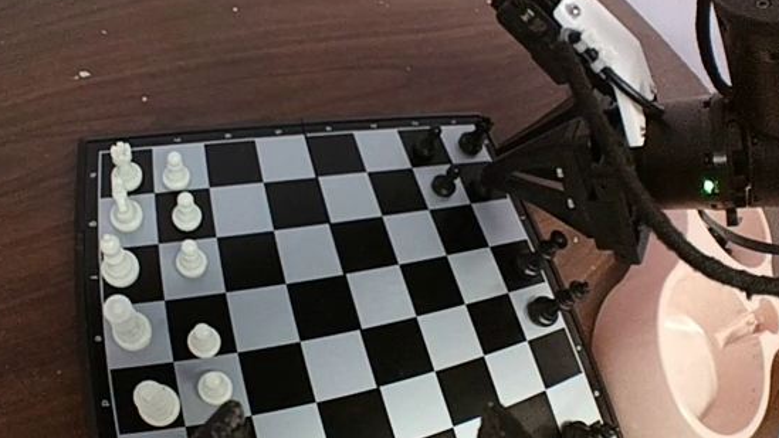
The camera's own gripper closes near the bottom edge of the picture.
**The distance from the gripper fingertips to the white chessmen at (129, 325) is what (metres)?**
Close to 0.145 m.

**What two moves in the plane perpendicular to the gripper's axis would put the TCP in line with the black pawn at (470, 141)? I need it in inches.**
Shift 2.9 in right and 0.9 in down.

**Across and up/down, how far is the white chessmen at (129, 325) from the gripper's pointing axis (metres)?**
You'd move 0.106 m left and 0.053 m down.

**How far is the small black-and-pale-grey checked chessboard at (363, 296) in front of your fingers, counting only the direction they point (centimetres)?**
13.7 cm in the pointing direction.

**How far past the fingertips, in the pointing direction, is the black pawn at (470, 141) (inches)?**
That'd be 9.6 in.

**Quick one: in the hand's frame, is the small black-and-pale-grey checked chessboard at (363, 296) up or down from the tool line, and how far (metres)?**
Shift 0.072 m down.

